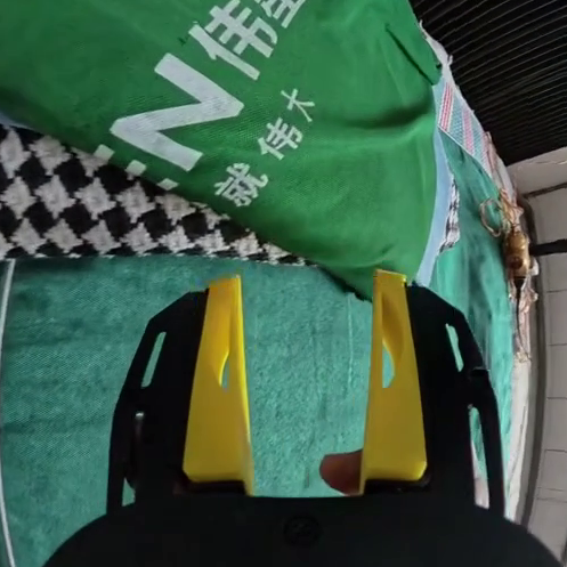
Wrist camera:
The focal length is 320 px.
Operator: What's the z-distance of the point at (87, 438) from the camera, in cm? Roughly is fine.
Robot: 17cm.
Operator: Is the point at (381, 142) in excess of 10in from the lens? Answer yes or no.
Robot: No.
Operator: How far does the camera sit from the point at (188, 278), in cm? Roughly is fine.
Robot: 22cm.
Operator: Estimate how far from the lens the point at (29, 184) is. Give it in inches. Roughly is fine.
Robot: 5in.
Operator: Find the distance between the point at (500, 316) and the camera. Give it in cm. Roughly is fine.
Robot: 53cm.
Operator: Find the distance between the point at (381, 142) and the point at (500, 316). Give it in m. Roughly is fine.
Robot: 0.52m.
